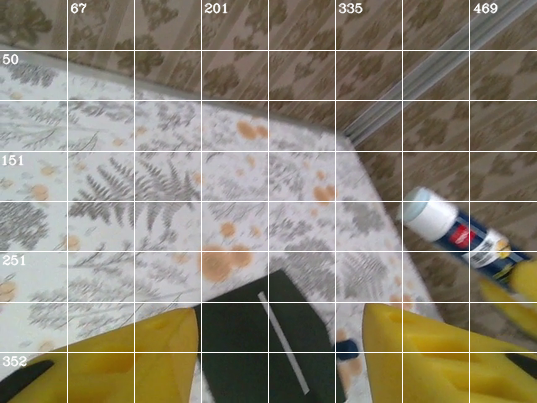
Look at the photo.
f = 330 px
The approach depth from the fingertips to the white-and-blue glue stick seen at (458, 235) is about 81 mm.
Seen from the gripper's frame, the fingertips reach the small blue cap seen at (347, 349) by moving 96 mm right, 288 mm down and 230 mm forward.
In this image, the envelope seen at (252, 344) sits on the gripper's left.
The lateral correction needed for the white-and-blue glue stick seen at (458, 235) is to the right.
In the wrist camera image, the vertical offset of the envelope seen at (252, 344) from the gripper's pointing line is 233 mm down.
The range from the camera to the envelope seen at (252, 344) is 367 mm.
